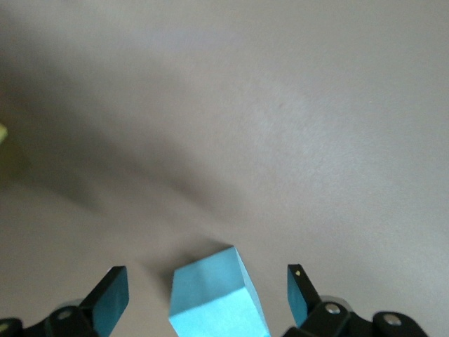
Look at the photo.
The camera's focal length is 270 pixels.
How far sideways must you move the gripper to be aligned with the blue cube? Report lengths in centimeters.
right by 0.5 cm
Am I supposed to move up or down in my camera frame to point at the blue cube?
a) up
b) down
b) down
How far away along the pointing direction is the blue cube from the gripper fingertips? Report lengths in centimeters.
2.6 cm
